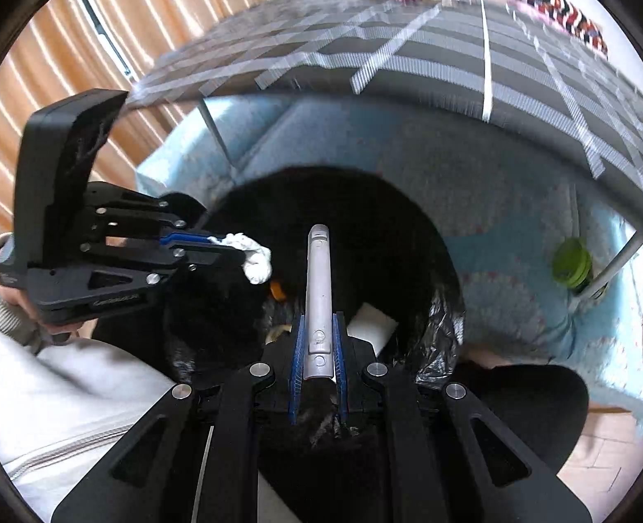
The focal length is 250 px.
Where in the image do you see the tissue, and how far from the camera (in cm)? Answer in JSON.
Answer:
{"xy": [254, 255], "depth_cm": 17.2}

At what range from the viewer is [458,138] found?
36.1 centimetres

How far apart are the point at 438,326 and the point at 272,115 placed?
59.7 cm

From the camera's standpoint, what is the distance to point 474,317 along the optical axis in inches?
11.16

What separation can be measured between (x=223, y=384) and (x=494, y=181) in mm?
428

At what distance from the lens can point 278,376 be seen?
7.8 centimetres

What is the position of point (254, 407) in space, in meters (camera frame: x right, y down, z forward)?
(-0.020, 0.044, 0.065)

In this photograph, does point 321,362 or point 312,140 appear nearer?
point 321,362

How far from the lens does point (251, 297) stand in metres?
0.312

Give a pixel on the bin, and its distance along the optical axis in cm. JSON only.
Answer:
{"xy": [442, 260], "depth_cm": 15.4}

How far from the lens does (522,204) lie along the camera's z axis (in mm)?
296

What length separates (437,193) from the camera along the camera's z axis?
337 mm

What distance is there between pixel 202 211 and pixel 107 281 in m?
0.320

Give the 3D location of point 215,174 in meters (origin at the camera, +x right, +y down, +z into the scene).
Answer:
(-0.233, -0.190, 0.497)

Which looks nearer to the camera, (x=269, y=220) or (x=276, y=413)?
(x=276, y=413)

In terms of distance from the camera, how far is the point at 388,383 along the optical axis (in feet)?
0.234

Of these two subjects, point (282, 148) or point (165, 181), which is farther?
point (165, 181)

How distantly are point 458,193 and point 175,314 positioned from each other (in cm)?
39.1

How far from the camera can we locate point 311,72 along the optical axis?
87mm
